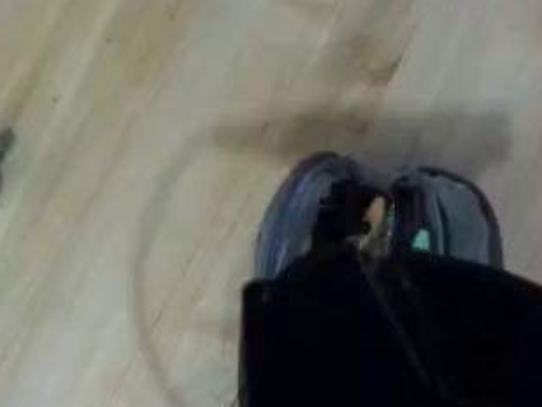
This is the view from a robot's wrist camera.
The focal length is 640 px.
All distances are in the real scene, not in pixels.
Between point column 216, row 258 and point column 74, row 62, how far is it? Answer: About 6.4 in, straight-line.
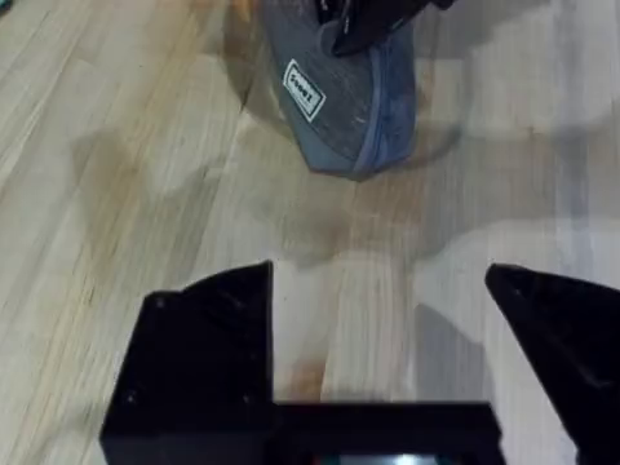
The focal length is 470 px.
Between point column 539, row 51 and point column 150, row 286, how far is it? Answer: About 13.8 in, straight-line.
